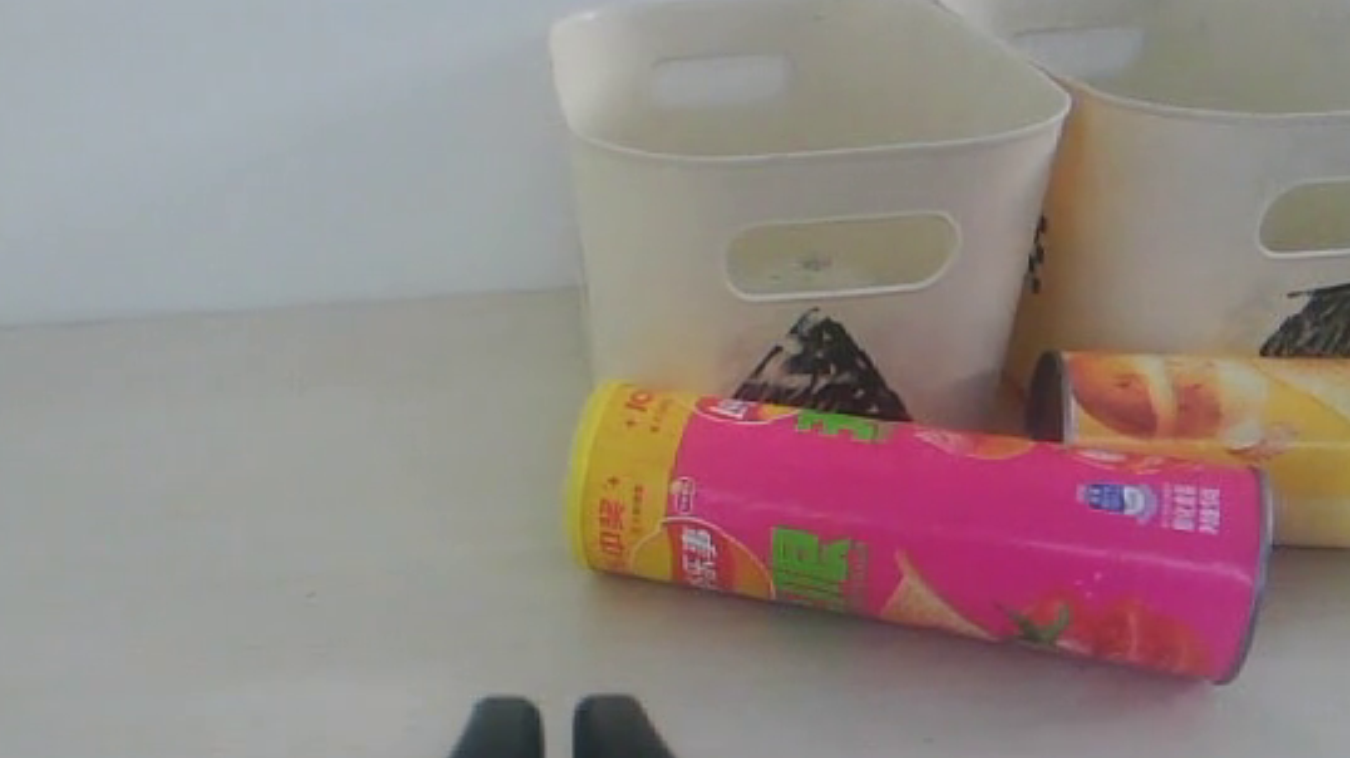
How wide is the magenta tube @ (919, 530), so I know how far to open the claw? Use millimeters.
Maybe 62 mm.
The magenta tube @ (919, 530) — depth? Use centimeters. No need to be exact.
It's about 38 cm away.
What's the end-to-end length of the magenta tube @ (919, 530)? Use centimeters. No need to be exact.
It measures roughly 21 cm.
